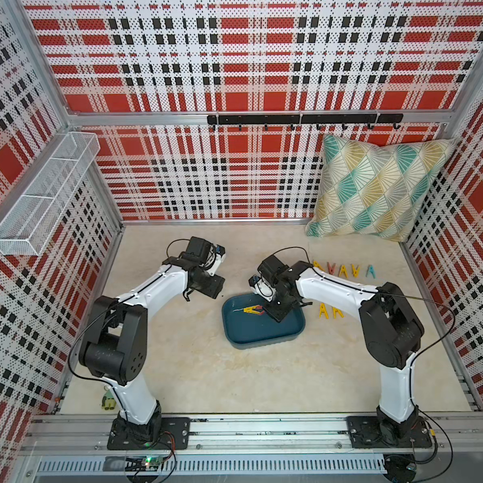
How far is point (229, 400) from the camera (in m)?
0.81
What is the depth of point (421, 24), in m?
0.75
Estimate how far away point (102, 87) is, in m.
0.86
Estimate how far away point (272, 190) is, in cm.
119.1
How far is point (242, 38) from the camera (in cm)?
76.9
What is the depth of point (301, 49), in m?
0.79
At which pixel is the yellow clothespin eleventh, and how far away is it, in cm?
(323, 312), 96.7 cm
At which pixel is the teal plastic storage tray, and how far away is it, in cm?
(244, 327), 94.7 cm
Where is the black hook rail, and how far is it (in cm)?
(337, 119), 92.3 cm
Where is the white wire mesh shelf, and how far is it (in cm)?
(26, 229), 70.0 cm
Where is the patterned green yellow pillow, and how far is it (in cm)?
(364, 188), 95.7 cm
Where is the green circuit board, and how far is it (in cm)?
(133, 464), 73.4 cm
